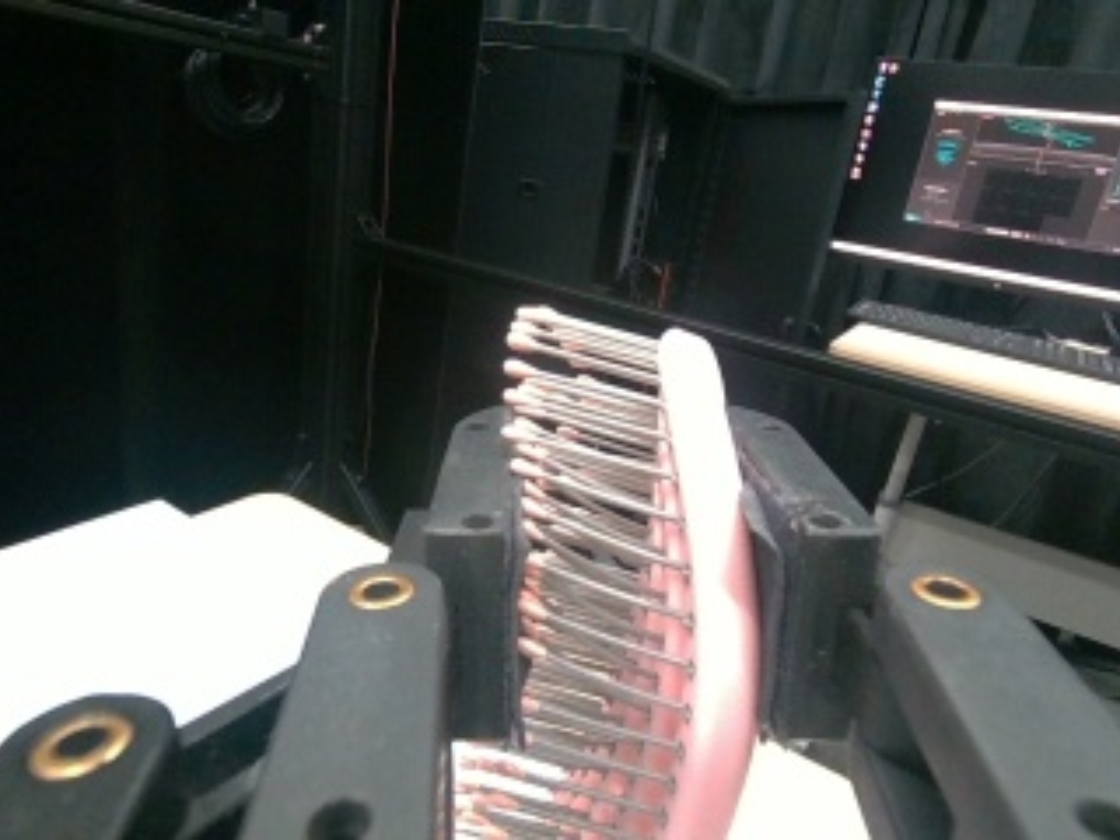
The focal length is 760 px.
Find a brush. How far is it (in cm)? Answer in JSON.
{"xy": [621, 764], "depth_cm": 9.1}
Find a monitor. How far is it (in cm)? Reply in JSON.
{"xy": [1090, 187], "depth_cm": 121.9}
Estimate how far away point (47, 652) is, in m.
0.40
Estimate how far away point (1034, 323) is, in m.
1.34
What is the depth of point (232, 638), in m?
0.43
